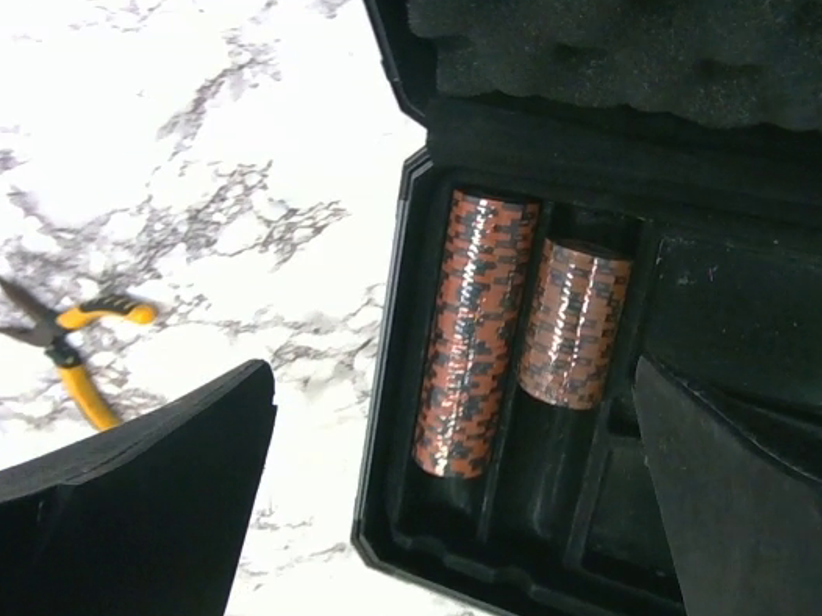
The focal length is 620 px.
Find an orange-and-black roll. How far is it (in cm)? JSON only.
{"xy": [489, 235], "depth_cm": 26.3}
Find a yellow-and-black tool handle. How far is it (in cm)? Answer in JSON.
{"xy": [121, 305], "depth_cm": 39.4}
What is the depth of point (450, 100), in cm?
24.1
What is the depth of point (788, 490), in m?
0.076
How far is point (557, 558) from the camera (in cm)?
30.9
